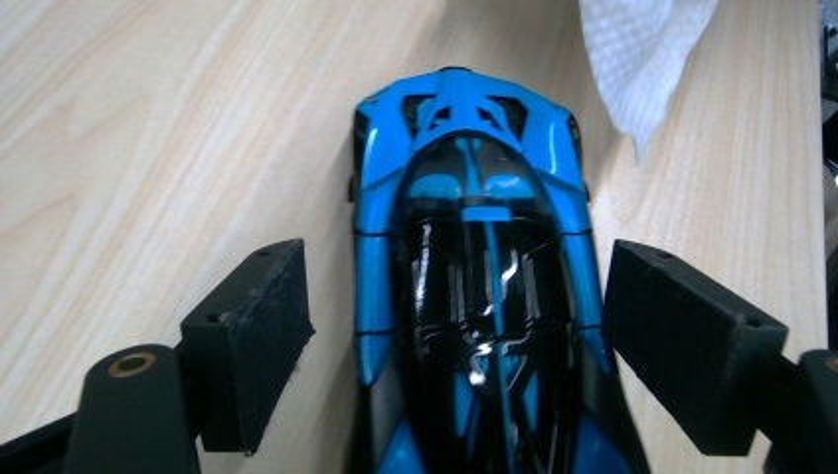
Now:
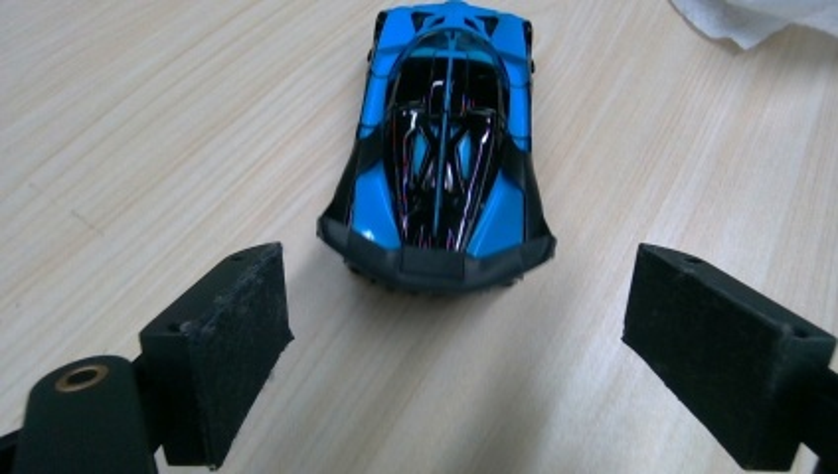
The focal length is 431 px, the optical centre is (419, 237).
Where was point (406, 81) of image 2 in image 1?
moved
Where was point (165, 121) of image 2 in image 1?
out of view
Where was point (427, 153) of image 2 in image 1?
moved
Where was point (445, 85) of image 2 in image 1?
moved
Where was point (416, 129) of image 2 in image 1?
moved
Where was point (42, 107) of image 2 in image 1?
out of view
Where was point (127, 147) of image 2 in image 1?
out of view
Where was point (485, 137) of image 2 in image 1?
moved
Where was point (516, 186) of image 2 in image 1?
moved
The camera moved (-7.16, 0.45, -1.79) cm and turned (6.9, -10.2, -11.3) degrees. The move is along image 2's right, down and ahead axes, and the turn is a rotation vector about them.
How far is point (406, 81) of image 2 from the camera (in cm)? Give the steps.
Same point in image 1: it moved, so can't triangulate
Depth by eye: about 15.6 cm
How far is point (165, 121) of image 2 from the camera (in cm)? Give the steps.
Same point in image 1: out of view, so can't triangulate
Depth by eye: about 19.0 cm
